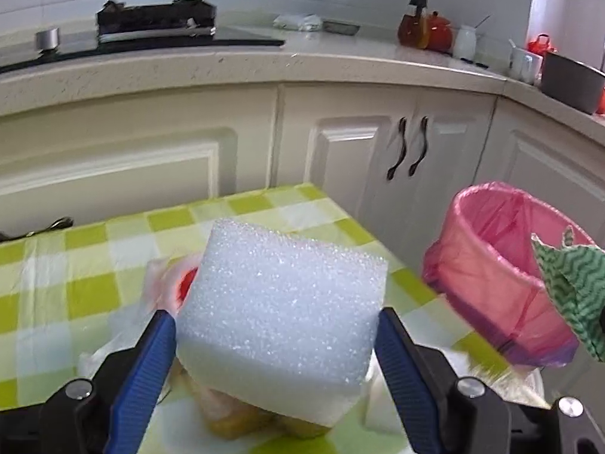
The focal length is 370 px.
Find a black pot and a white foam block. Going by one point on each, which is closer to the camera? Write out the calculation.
Black pot: at (574, 83), depth ≈ 55.8 cm
White foam block: at (278, 315), depth ≈ 11.5 cm
Compare the depths: 11.5 < 55.8
Closer: white foam block
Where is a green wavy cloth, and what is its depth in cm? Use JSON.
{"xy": [583, 280], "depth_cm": 14.6}
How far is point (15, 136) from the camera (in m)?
0.353
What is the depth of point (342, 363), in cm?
10.6
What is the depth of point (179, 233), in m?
0.440
